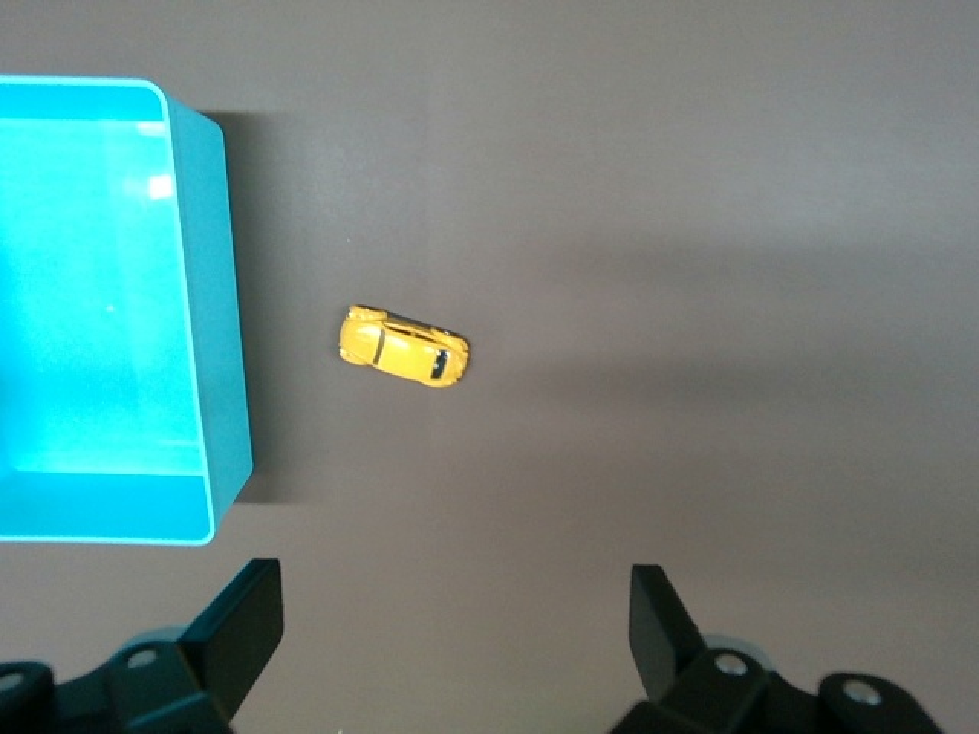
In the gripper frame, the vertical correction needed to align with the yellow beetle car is 55 millimeters up.
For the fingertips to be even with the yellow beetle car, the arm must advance 312 millimeters.
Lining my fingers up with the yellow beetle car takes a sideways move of 60 millimeters left.
